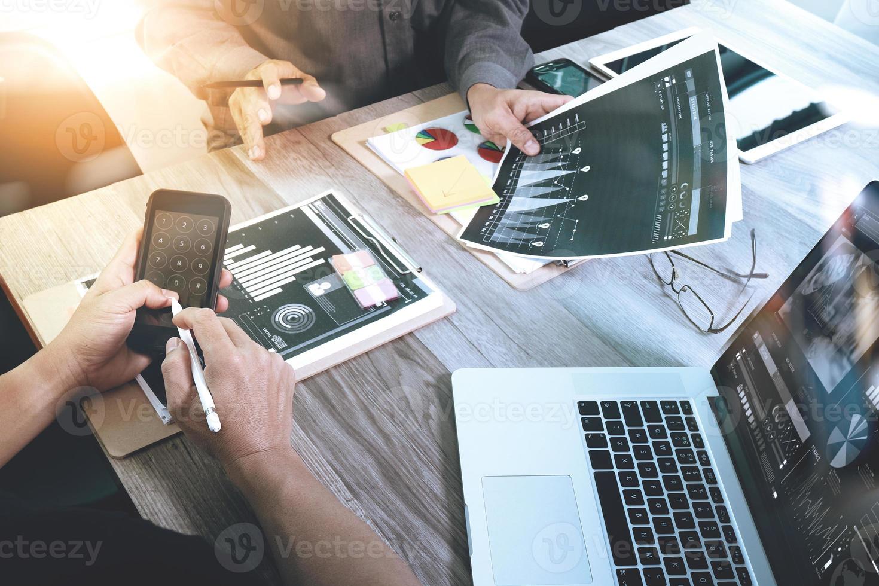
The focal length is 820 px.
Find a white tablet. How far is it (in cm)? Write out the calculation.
Position in the image: (751, 97)
Opposite edges: (592, 58), (835, 127)
Size in the image = √((835 − 592)² + (127 − 58)²) = 253 px
True size ≈ 26.6 cm
Depth = focal length × true size / size in the image = 820 × 26.6 / 253 = 86.2 cm
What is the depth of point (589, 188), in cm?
71.6
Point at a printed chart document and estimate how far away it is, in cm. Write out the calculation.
Position in the image: (622, 168)
Opposite edges: (477, 247), (725, 110)
Size in the image = √((725 − 477)² + (247 − 110)²) = 283 px
True size ≈ 24.1 cm
Depth = focal length × true size / size in the image = 820 × 24.1 / 283 = 69.8 cm
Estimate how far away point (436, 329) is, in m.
0.644
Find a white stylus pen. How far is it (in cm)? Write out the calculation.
Position in the image: (197, 374)
Opposite edges: (172, 298), (216, 432)
Size in the image = √((216 − 172)² + (432 − 298)²) = 141 px
True size ≈ 9.0 cm
Depth = focal length × true size / size in the image = 820 × 9.0 / 141 = 52.3 cm
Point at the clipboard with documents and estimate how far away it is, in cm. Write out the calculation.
Position in the image: (272, 307)
Opposite edges: (86, 412), (409, 258)
Size in the image = √((409 − 86)² + (412 − 258)²) = 358 px
True size ≈ 27.9 cm
Depth = focal length × true size / size in the image = 820 × 27.9 / 358 = 63.9 cm
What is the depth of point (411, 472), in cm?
55.6
